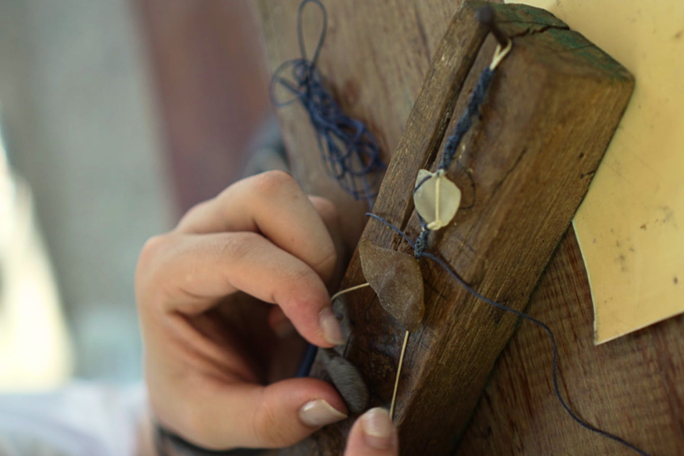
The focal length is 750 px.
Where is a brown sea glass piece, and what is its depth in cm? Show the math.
Position in the image: (394, 282)
Edge pixels: (366, 239), (420, 324)
Span in the image = √((420 - 366)² + (324 - 239)²) = 101 px
True span ≈ 3.0 cm
Distance from the camera = focal length × true span / span in the image = 750 × 3.0 / 101 = 22.3 cm
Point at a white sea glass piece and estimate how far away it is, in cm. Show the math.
Position in the image: (436, 198)
Edge pixels: (426, 169), (442, 226)
Span in the image = √((442 - 426)² + (226 - 169)²) = 59 px
True span ≈ 1.7 cm
Distance from the camera = focal length × true span / span in the image = 750 × 1.7 / 59 = 21.6 cm
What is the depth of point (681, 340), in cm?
20.1
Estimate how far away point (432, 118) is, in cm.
22.0
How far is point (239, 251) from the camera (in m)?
0.28
